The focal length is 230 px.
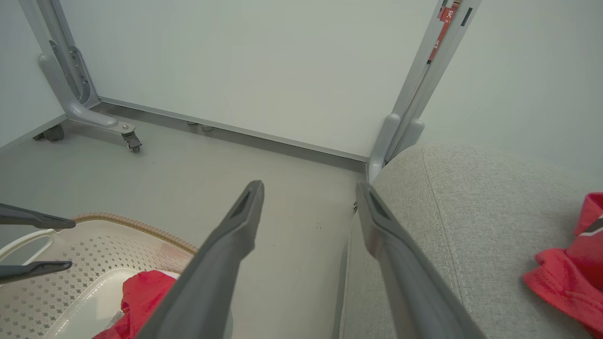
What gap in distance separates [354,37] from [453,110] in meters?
0.320

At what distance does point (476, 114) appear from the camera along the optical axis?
23.11 inches

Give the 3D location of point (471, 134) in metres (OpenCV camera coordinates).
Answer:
(0.471, -0.095, 0.620)

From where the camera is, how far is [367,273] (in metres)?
0.284

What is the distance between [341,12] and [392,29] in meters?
0.120

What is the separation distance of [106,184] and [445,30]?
0.914 m

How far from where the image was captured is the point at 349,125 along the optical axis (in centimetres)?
67.7

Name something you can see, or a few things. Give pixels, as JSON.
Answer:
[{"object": "jersey", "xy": [566, 278]}]

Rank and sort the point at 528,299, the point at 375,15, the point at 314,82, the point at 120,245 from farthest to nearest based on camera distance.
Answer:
the point at 314,82, the point at 375,15, the point at 120,245, the point at 528,299

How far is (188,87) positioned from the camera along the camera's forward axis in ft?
2.254

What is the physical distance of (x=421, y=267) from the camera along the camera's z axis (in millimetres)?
65

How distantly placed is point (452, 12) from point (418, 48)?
9.0cm

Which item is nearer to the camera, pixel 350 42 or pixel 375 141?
pixel 350 42

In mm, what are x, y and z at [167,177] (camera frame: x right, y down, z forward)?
(-378, 23, 651)

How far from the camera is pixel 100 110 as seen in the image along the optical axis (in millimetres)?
803

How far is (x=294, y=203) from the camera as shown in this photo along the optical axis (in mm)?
647

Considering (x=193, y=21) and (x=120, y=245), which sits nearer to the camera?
(x=120, y=245)

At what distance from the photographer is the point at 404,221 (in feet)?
0.866
